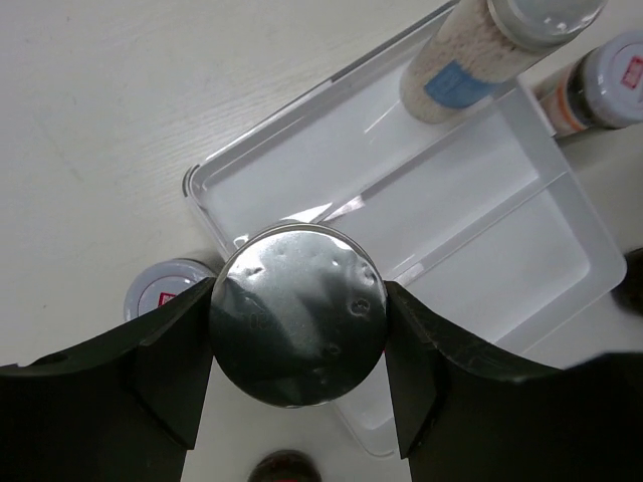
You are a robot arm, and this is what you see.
depth from camera for point <21, 254>
1: 0.15 m 2: 0.32 m
2: 0.32 m
Please report the distance between the lens and point <470, 108>.
1: 0.16 m 2: 0.34 m 3: 0.74 m
2: 0.34 m
What's the depth to point <382, 195>?
1: 0.34 m 2: 0.16 m
1: 0.34 m
